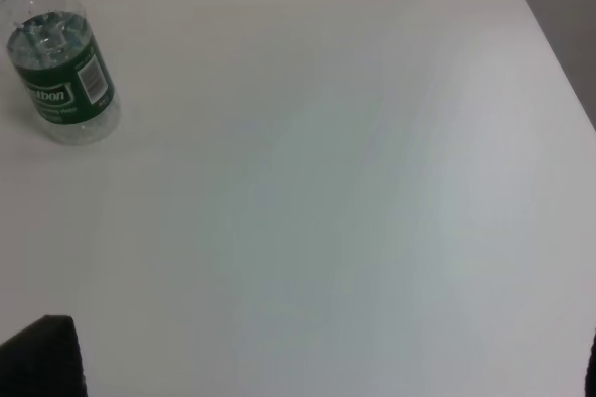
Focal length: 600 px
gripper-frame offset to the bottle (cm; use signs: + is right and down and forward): (-17.9, -2.9, +31.1)
